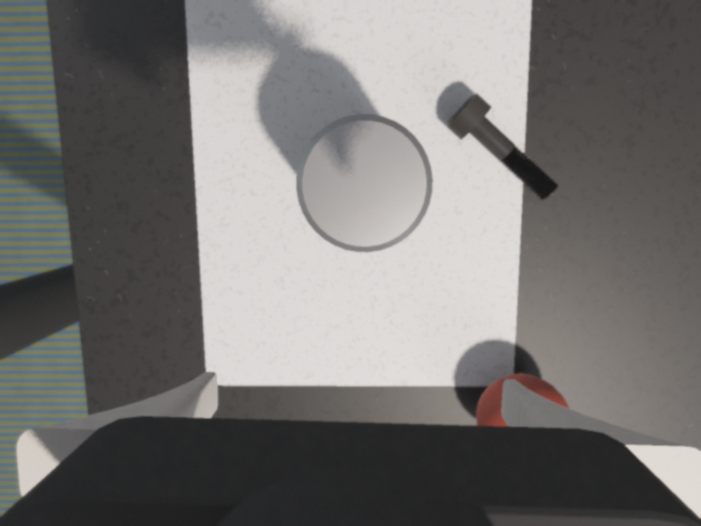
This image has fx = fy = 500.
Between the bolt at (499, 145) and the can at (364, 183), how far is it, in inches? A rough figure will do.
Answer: Around 5 inches.
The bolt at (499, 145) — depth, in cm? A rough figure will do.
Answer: Around 34 centimeters.
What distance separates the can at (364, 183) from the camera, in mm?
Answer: Around 265 millimeters.
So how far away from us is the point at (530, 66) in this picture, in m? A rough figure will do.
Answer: Around 0.36 meters.
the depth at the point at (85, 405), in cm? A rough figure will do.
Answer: Around 133 centimeters.
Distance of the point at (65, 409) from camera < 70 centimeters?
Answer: No.
